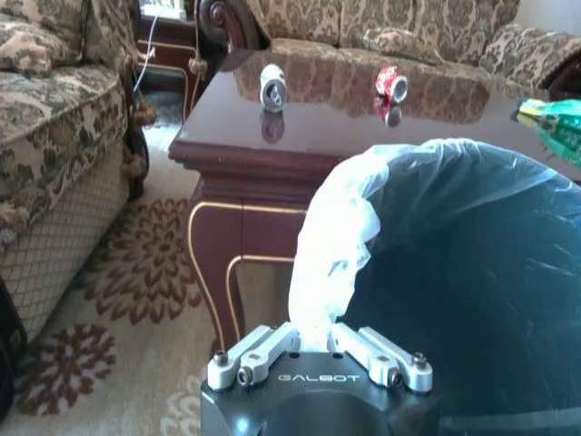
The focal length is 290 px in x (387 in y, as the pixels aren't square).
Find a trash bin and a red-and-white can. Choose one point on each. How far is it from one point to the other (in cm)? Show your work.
Trash bin: at (468, 281), depth ≈ 24.1 cm
Red-and-white can: at (390, 82), depth ≈ 81.6 cm
Gap across the image ≈ 34.9 cm
Depth gap = 81.6 − 24.1 = 57.5 cm
Distance = √(gap across the image² + depth gap²) = √(34.9² + 57.5²) = 67.3 cm
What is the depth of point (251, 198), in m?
0.58
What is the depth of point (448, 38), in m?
2.13
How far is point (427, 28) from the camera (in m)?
2.11
